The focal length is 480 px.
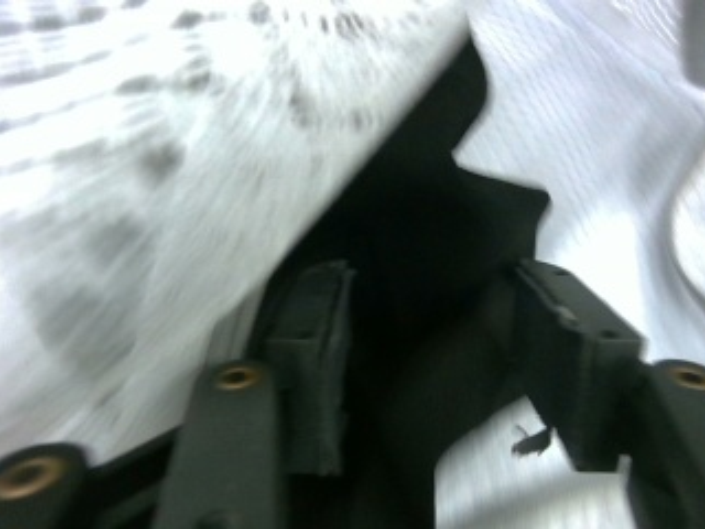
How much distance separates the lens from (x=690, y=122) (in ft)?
0.634

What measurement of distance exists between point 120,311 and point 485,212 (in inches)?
4.39

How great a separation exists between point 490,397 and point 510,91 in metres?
0.131

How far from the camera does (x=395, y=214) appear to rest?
0.515 feet

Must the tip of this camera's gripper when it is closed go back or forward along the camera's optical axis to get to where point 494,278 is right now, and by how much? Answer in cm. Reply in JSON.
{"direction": "forward", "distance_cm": 2.8}

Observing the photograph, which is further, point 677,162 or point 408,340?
point 677,162

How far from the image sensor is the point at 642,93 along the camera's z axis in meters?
0.199

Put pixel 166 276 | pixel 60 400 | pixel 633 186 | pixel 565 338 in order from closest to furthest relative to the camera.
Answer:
pixel 565 338, pixel 60 400, pixel 166 276, pixel 633 186

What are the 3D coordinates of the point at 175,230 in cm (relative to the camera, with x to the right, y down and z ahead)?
(-5.1, -1.0, 14.2)

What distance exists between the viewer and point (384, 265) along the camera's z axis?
144 millimetres

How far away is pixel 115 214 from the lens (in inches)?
5.45

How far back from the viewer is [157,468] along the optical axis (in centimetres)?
6.5

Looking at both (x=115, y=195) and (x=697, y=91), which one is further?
(x=697, y=91)

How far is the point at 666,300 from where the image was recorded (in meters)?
0.162

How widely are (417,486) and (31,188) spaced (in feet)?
0.409

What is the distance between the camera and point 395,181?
16.4 cm

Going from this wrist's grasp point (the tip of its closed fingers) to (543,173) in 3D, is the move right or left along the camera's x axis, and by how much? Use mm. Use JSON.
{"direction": "right", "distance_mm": 53}

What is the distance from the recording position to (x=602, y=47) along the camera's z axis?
209 millimetres

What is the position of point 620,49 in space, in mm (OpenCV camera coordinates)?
(123, -99, 209)

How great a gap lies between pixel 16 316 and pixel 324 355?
7.7cm

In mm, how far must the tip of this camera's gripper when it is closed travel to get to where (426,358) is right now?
21

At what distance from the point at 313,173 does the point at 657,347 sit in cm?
13.2

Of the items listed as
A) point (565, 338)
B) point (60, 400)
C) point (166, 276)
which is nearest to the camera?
point (565, 338)

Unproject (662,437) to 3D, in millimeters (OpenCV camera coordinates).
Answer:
(40, 23, 59)

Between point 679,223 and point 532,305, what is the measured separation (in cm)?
12.6

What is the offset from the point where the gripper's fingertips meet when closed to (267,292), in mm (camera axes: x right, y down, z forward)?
(-42, 0, 20)
